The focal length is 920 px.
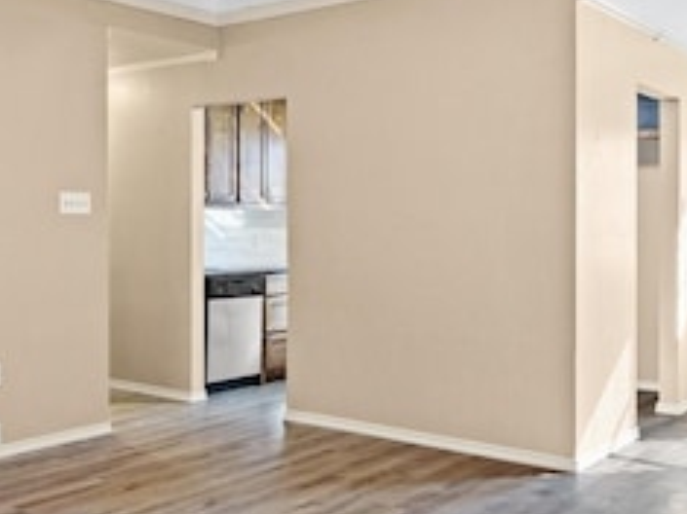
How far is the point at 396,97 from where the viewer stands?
5.39 metres

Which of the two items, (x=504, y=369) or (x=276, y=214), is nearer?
(x=504, y=369)

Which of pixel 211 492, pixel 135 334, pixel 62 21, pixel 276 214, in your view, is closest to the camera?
pixel 211 492

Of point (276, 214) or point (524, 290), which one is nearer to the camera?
point (524, 290)

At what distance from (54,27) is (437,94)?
2.21 m

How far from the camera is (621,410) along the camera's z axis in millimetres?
5330

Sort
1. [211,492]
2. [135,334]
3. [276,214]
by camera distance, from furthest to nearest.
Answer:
[276,214]
[135,334]
[211,492]

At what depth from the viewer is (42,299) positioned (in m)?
5.06

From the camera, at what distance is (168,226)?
6.54 meters

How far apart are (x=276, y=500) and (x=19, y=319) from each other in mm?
1790

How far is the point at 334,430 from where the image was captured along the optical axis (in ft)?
18.5

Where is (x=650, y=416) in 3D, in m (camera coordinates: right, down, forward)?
(1.97, 1.02, 6.18)

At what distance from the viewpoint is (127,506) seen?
13.4 ft

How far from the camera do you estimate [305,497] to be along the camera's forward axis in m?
4.31

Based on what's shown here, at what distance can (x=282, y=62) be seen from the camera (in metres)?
5.87

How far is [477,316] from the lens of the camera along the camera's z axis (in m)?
5.14

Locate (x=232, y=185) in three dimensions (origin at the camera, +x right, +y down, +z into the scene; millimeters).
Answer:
(-881, -565, 7134)

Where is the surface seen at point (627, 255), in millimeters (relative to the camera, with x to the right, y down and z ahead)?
(1604, -16, 5411)

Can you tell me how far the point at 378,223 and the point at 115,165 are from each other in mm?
2440

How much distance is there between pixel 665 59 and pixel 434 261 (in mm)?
2116

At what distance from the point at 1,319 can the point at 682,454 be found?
12.4 ft

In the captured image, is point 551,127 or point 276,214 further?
point 276,214

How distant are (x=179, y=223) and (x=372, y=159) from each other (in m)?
1.69
